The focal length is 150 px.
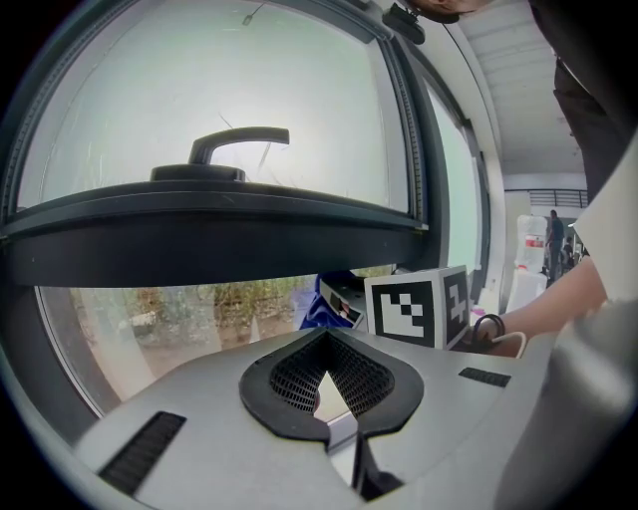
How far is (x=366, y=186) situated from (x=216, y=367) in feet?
1.163

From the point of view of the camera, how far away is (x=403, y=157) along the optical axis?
0.299 metres

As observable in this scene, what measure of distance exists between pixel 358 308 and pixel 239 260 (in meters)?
0.153

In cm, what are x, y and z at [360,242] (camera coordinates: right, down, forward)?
(6.0, -1.7, 23.2)

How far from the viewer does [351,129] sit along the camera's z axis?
0.271m

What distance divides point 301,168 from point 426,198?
0.916ft

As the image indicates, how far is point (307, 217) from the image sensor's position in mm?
182

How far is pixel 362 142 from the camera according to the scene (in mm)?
290

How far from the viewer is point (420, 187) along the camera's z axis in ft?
0.937

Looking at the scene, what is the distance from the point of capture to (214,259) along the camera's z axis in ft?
0.451

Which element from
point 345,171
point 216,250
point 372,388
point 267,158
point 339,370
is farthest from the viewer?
point 345,171

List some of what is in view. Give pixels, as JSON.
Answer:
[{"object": "cloth", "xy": [321, 307]}]

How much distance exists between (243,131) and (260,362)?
0.218 m

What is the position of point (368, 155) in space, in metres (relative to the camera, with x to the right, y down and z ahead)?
(0.105, -0.225, 0.302)

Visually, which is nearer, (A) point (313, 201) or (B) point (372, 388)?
(B) point (372, 388)

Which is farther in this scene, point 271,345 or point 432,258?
point 432,258

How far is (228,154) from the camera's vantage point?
16.9cm

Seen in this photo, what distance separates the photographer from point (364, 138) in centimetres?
29.1
